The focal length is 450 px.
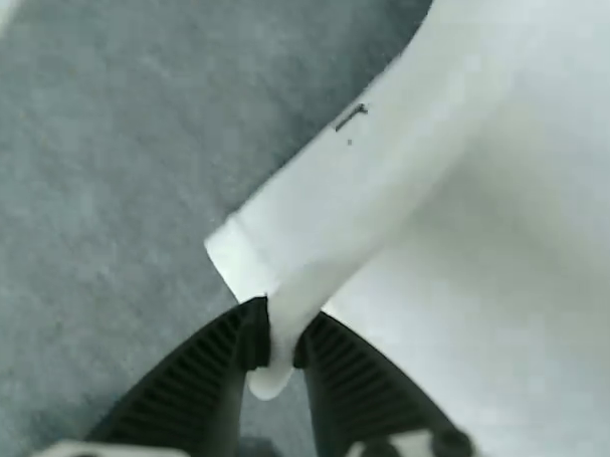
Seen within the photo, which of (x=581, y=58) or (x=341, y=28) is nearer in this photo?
(x=581, y=58)

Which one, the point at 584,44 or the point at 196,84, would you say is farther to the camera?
the point at 196,84

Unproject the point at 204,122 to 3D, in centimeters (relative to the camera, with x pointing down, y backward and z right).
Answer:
(-4.7, -20.3, -4.5)

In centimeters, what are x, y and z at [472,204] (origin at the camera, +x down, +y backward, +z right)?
(-0.8, -15.5, 5.7)

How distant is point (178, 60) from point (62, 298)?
0.435 feet

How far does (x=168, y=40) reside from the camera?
209 millimetres

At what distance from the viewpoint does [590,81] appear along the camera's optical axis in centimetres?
14.3

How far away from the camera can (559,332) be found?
15.1cm

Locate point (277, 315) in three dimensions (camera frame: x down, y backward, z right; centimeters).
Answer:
(2.4, -12.2, -0.7)

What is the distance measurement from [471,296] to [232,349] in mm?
90

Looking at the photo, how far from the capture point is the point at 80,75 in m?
0.228

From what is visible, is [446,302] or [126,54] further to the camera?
[126,54]

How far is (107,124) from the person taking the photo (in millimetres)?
222

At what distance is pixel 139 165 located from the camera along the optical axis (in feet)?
0.706

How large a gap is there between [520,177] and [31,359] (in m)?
0.249

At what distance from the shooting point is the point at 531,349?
153mm

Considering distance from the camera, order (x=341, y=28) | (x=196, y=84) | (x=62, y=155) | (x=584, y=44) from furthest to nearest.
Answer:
(x=62, y=155) → (x=196, y=84) → (x=341, y=28) → (x=584, y=44)

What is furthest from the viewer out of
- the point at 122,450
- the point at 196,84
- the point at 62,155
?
the point at 62,155

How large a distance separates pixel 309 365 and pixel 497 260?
0.083 metres

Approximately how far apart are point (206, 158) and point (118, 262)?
0.227 ft

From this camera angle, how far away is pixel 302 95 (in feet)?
0.611

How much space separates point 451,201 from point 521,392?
0.068 metres

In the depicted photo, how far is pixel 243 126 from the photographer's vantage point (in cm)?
19.6
